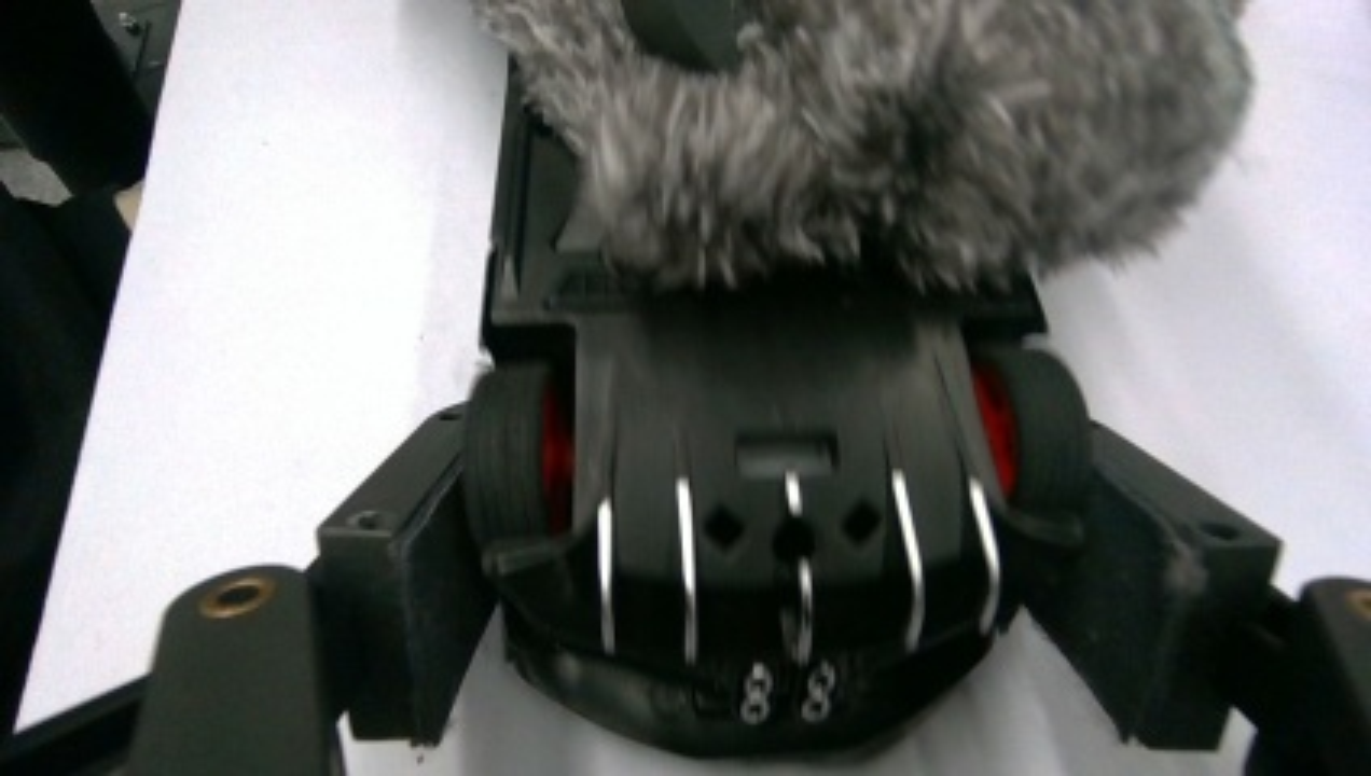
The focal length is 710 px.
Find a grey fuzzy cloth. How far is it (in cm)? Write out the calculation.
Position in the image: (958, 140)
Opposite edges: (570, 143), (1230, 143)
Size in the image = 1230 − 570 = 660 px
Physical size ≈ 6.5 cm
Depth = focal length × physical size / size in the image = 710 × 6.5 / 660 = 7.0 cm
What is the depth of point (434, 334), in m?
0.120
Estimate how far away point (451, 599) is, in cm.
6.9
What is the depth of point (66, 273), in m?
0.211
